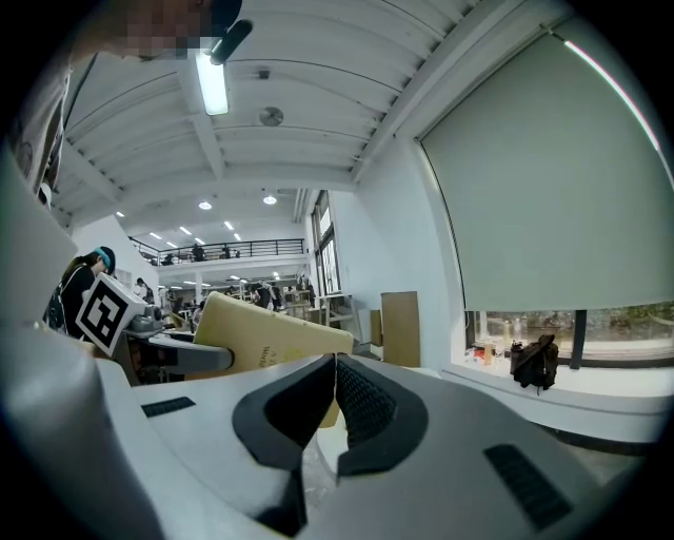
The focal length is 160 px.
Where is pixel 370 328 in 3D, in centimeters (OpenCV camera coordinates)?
(48.6, 77.6, 227.0)

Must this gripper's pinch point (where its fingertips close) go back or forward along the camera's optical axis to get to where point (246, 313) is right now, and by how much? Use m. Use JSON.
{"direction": "forward", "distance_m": 0.072}

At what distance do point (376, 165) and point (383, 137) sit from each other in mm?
413

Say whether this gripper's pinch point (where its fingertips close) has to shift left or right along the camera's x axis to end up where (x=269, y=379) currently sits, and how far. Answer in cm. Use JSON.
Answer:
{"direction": "left", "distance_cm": 2.7}

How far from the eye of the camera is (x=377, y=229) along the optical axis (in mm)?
2045

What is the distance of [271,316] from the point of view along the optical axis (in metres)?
0.188

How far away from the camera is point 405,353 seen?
62.27 inches

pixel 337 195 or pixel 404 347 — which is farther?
pixel 337 195

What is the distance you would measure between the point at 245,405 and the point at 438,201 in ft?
5.711

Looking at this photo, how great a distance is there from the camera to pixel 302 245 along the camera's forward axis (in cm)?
478.2

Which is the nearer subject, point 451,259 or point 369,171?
point 451,259

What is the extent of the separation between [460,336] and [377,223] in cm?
161.3

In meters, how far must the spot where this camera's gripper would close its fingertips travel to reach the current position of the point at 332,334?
0.109

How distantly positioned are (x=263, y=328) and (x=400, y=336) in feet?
5.962

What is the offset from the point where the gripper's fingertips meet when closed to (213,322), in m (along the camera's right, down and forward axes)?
(-0.144, 0.003, 0.055)

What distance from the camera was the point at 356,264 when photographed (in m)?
2.709

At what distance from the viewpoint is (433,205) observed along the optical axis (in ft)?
4.053

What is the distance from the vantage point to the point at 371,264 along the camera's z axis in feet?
7.455

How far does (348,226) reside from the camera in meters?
2.895

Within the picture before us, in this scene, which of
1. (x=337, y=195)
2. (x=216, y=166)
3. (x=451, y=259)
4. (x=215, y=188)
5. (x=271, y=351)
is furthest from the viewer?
(x=337, y=195)

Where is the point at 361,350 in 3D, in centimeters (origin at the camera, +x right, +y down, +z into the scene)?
(35.2, 107.5, 216.3)

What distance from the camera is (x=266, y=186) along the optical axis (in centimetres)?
199.9

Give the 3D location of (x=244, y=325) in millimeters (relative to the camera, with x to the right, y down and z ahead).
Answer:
(-112, 60, 174)

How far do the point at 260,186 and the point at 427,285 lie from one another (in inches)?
95.53

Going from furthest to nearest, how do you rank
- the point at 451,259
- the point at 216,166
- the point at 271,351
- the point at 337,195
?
the point at 337,195
the point at 216,166
the point at 451,259
the point at 271,351

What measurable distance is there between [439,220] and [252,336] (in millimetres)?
1566
